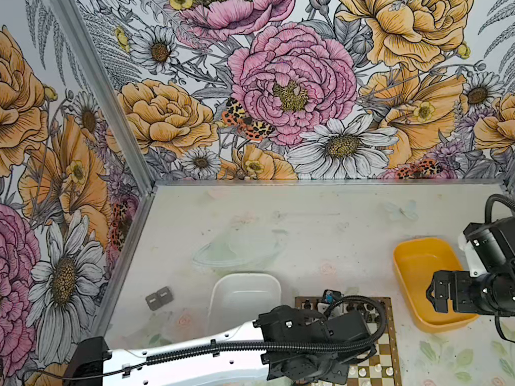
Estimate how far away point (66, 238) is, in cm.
88.0
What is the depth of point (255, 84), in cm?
102.5
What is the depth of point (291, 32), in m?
0.93
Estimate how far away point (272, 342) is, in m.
0.47
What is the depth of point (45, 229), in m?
0.81
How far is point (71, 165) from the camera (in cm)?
89.6
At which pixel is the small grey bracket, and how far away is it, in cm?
(164, 295), 96.0 cm
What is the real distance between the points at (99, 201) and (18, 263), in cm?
31.7
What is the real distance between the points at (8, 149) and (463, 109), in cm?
107.6
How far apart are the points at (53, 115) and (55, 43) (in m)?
0.16
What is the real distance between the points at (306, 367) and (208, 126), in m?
0.84
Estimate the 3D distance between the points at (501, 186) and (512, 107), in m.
0.28
